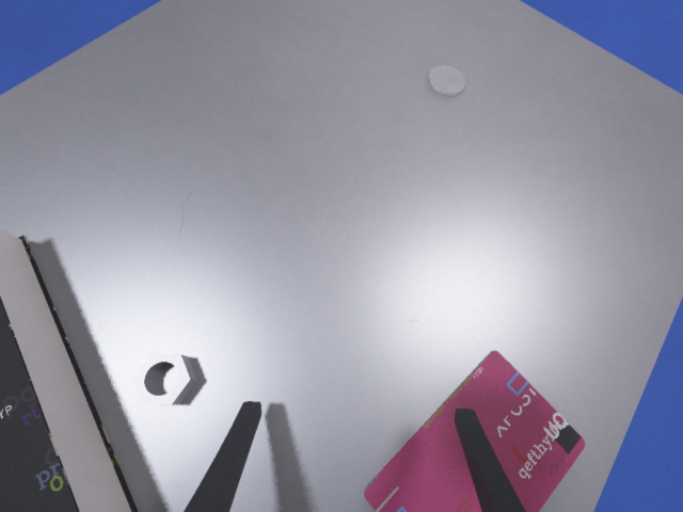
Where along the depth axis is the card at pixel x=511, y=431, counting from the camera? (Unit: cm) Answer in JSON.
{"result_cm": 15.5}
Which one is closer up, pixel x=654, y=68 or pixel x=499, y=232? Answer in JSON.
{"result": "pixel x=499, y=232"}
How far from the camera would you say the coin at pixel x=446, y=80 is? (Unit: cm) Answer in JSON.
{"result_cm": 22.5}
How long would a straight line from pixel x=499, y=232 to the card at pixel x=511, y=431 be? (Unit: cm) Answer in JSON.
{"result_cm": 9.7}
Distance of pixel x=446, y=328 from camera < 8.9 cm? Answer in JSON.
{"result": false}
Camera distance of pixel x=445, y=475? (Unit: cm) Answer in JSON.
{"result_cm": 14.6}
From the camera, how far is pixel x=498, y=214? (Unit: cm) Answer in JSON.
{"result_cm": 19.5}
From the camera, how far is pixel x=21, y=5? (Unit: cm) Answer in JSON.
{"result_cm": 21.9}
